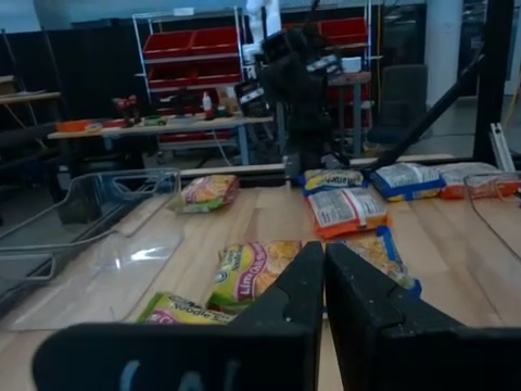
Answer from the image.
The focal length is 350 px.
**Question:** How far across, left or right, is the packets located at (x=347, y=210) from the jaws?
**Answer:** 6.7 centimetres right

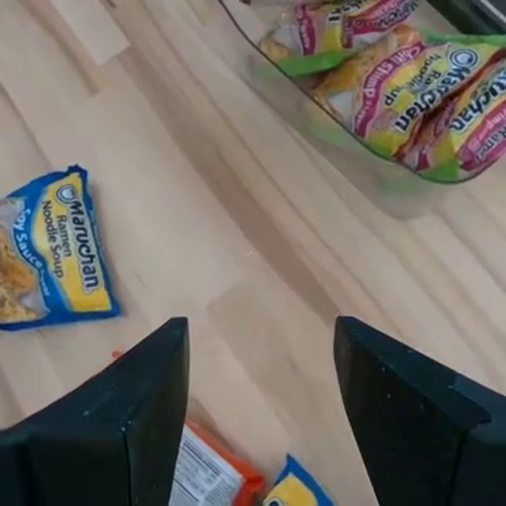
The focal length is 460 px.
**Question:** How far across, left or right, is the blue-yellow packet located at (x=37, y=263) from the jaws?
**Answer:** 16.6 centimetres left

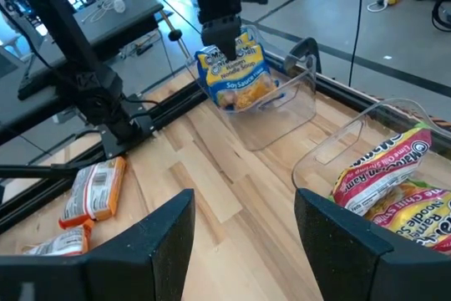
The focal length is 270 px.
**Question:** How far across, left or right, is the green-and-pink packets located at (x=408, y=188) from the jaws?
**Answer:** 19.7 centimetres right

